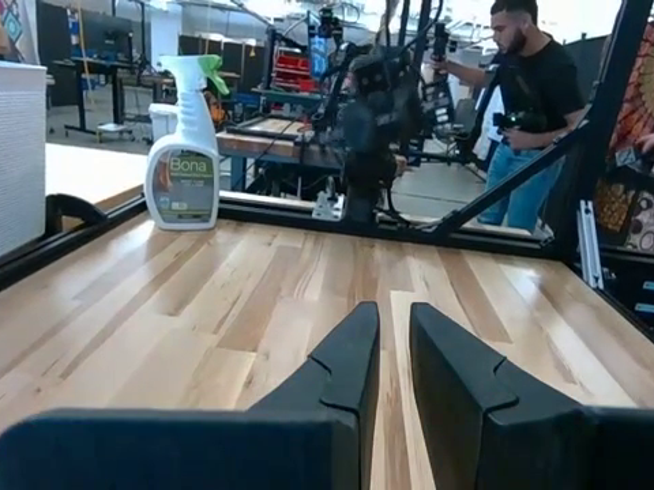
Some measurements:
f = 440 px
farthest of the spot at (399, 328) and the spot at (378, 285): the spot at (378, 285)
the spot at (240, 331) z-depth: 45.2 cm
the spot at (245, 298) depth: 51.6 cm
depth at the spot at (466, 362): 7.1 cm
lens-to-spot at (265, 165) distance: 190.6 cm
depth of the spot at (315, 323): 48.0 cm
